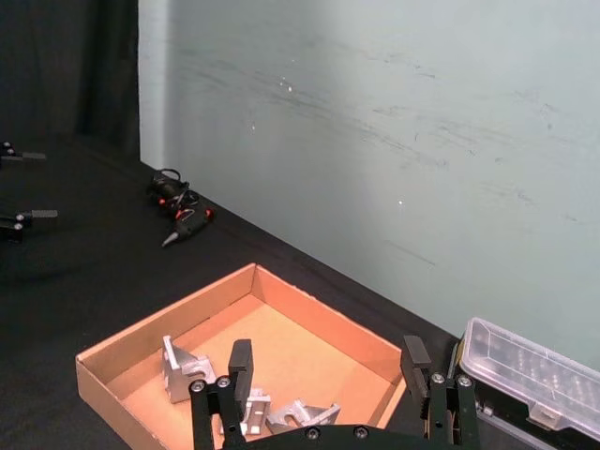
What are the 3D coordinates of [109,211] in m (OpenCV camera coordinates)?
(-0.270, -0.021, 0.522)

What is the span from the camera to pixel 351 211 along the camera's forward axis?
79.5 cm

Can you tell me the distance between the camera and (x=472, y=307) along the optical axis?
0.696m

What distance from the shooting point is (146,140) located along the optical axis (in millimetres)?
1060

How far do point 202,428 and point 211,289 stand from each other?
251 mm

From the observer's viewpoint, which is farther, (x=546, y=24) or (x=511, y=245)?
(x=511, y=245)

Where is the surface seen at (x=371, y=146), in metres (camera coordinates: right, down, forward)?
(0.143, -0.157, 0.732)

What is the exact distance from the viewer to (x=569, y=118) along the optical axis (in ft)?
1.783

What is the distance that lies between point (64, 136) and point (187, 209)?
416 millimetres

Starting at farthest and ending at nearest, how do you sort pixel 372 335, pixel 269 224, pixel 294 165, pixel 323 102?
pixel 269 224
pixel 294 165
pixel 323 102
pixel 372 335

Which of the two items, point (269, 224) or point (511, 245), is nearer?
point (511, 245)

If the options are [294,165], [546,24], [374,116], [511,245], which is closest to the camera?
[546,24]

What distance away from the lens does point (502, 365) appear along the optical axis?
13.68 inches

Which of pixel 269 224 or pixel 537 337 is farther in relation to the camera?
pixel 269 224

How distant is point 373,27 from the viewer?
67.4 cm

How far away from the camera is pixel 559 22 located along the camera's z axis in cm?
52.4

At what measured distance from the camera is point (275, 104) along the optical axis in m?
0.841

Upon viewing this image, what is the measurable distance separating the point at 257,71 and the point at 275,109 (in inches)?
3.83

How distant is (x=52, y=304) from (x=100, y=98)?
67.9cm

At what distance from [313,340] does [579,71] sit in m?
0.533

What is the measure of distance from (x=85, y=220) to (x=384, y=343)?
1.332 feet

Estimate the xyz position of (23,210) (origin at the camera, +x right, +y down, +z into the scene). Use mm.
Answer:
(-356, -20, 473)

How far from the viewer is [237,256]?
0.497 meters
